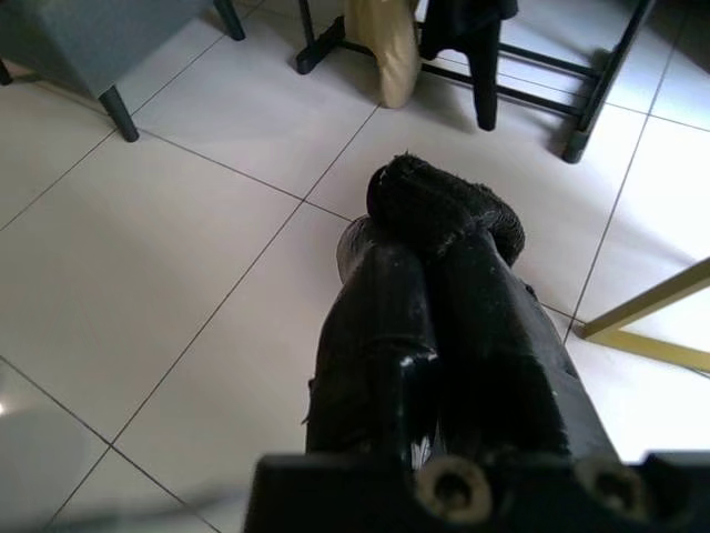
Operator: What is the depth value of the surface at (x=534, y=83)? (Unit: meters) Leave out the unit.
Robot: 1.03
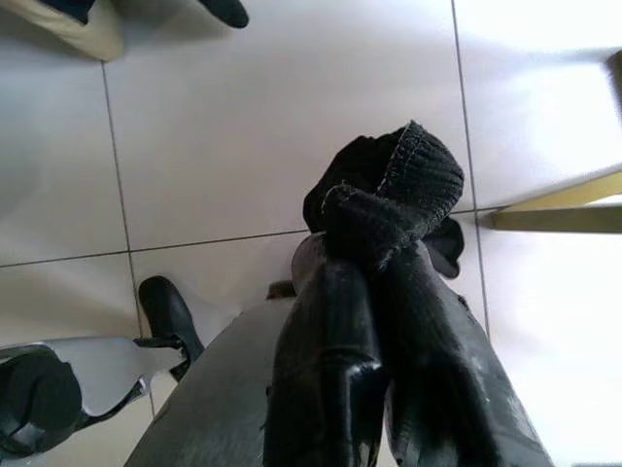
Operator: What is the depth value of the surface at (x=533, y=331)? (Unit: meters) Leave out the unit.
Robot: 0.59
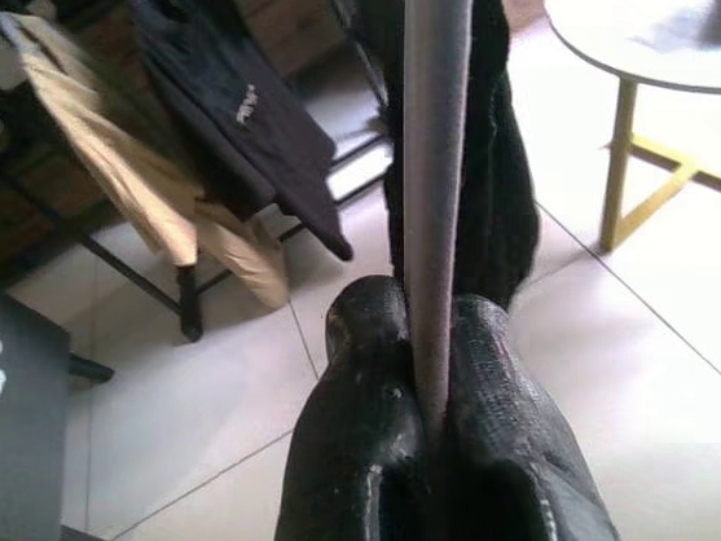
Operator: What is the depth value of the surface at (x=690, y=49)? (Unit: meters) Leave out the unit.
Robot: 0.53
